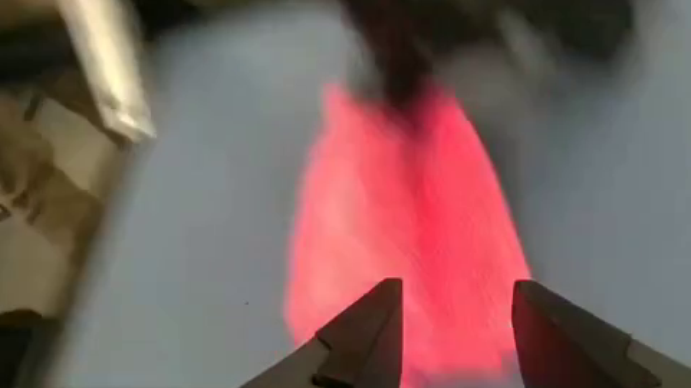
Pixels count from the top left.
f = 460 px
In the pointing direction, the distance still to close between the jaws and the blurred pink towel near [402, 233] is 9.2cm.
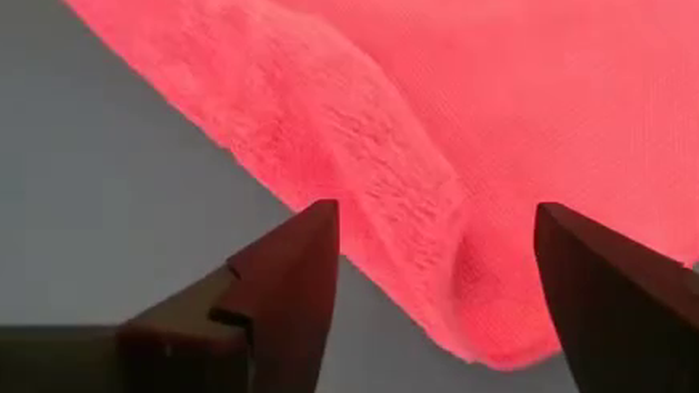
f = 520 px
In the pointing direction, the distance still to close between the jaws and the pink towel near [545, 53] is 8.4cm.
